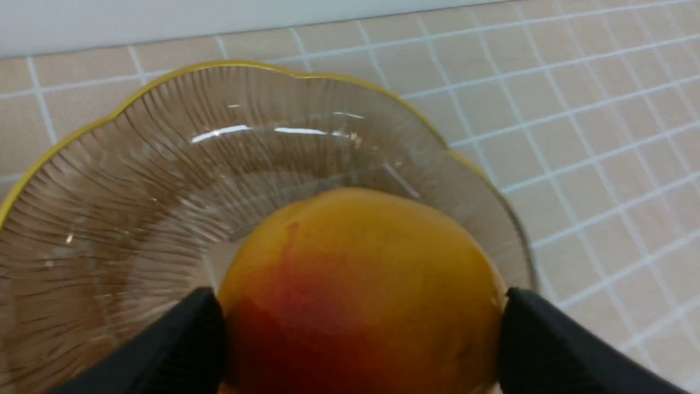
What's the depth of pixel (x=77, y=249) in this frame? Close to 20.7 centimeters.
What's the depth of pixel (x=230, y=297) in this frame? Close to 11.0 centimeters.
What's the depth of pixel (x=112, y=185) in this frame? Close to 21.6 centimeters.
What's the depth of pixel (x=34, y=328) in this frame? Close to 18.5 centimeters.
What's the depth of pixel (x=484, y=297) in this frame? Close to 10.8 centimeters.
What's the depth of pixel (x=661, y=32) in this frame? Close to 49.0 centimeters.
